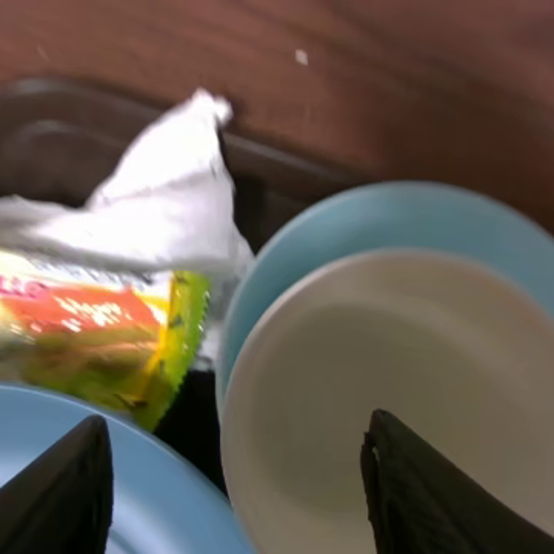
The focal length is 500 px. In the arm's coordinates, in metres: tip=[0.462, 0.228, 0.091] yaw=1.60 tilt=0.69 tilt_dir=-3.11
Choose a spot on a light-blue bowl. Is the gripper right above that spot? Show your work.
Light-blue bowl: pixel (434, 216)
Spot straight below the gripper: (228, 443)
Gap right in the image ≈ 0.065 m
Gap up in the image ≈ 0.069 m
Image right, in the arm's axes = (cos(yaw), sin(yaw)) = (cos(1.60), sin(1.60)) = (-0.029, 1.000)
Image up, in the arm's axes = (-sin(yaw), cos(yaw)) = (-1.000, -0.029)
Move = gap right · image right + gap up · image up = 0.065 · (-0.029, 1.000) + 0.069 · (-1.000, -0.029) = (-0.071, 0.063) m
Goal = tip + move = (0.462, 0.228) + (-0.071, 0.063) = (0.391, 0.291) m
Length of the move = √((-0.071)² + 0.063²) = 0.095 m
Lined up (within 0.02 m)? 0.095 ≥ 0.02, so no
